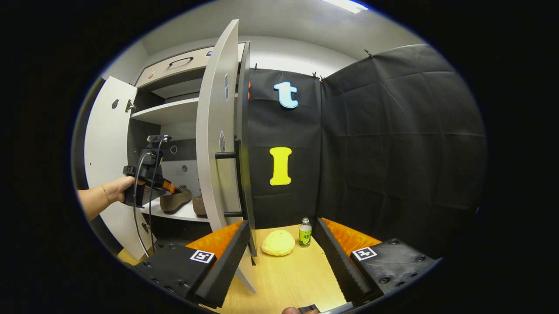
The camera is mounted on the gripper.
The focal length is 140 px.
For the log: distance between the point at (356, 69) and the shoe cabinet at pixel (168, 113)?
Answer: 122.8 cm.
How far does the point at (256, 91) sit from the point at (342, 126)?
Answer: 77.6 cm.
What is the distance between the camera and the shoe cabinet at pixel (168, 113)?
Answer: 42.5 cm.
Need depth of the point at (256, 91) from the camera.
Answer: 102.6 cm.
